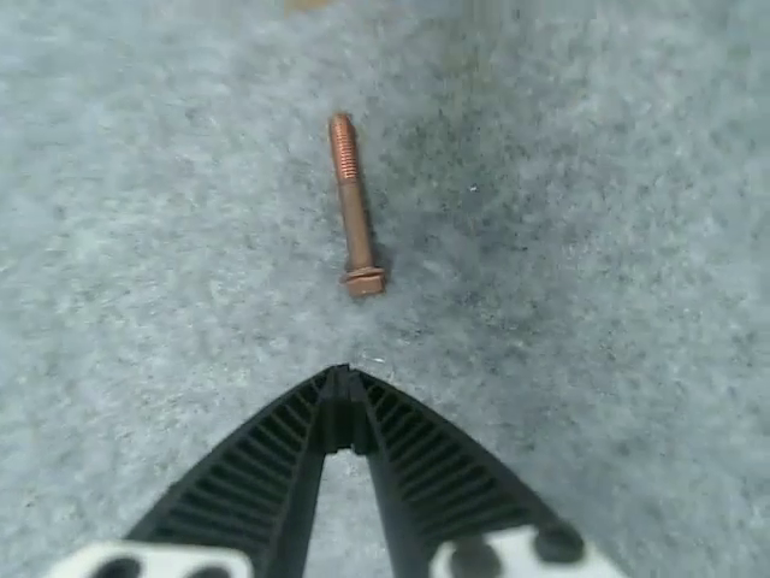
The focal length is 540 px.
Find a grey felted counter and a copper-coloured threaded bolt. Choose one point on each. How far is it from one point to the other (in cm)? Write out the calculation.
Grey felted counter: at (602, 180), depth ≈ 22.0 cm
Copper-coloured threaded bolt: at (355, 204), depth ≈ 21.8 cm
Offset across the image ≈ 10.0 cm
Depth offset = 22.0 − 21.8 = 0.2 cm
Distance = √(offset across the image² + depth offset²) = √(10.0² + 0.2²) = 10.0 cm
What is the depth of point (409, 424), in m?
0.106
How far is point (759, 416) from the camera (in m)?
0.214
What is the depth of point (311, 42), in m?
0.232
